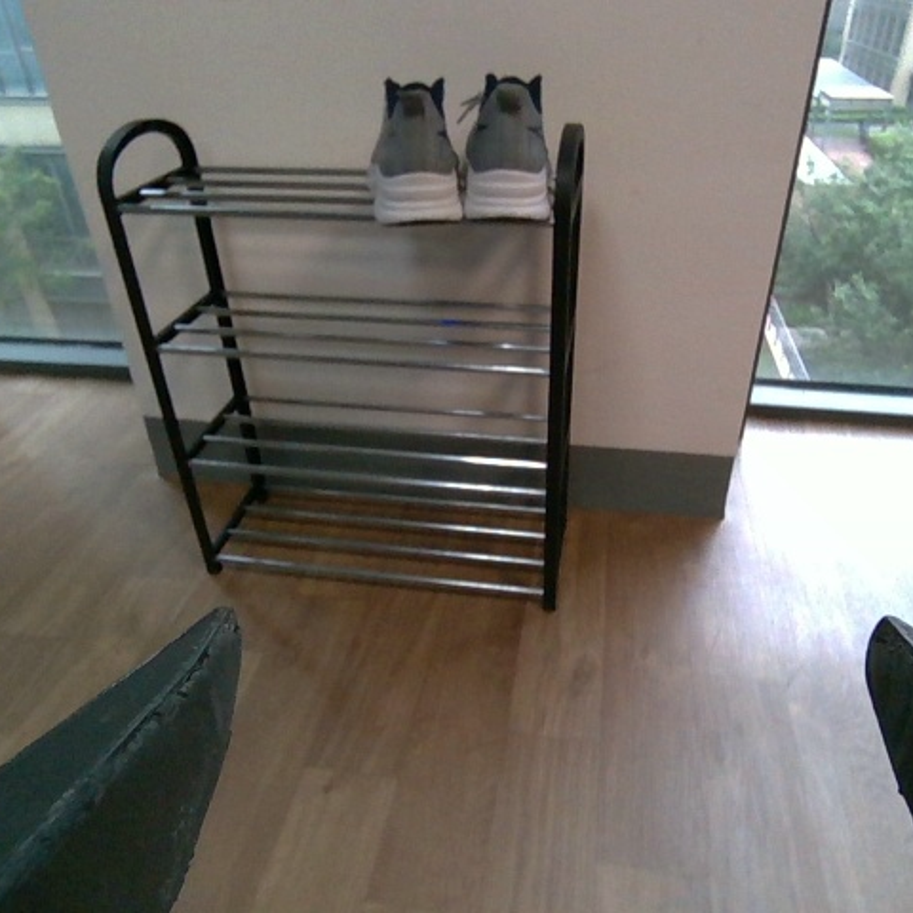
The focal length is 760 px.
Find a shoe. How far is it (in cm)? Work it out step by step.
Location: (413, 162)
Edges: (407, 85), (416, 221)
Apparent size = sqrt((416 - 407)^2 + (221 - 85)^2) = 136 px
Actual size: about 12.5 cm
Depth = focal length * actual size / apparent size = 760 * 12.5 / 136 = 69.9 cm
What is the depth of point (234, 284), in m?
1.006
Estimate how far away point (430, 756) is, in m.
0.758
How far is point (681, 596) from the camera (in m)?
0.931
